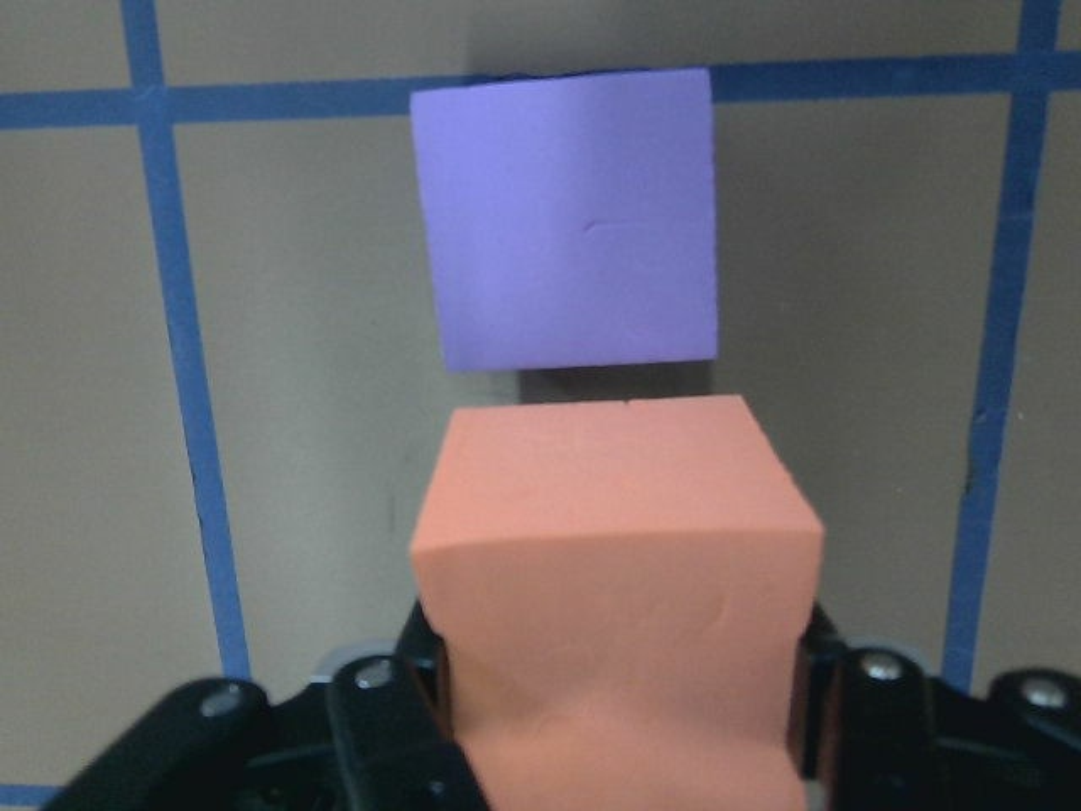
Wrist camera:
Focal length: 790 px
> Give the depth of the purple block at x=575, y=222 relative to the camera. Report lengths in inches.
approx. 6.4 in
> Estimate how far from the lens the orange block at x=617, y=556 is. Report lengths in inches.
approx. 4.7 in
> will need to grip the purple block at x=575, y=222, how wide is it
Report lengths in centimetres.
approx. 5.9 cm
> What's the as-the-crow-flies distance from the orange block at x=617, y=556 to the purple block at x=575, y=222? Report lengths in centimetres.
approx. 7.4 cm
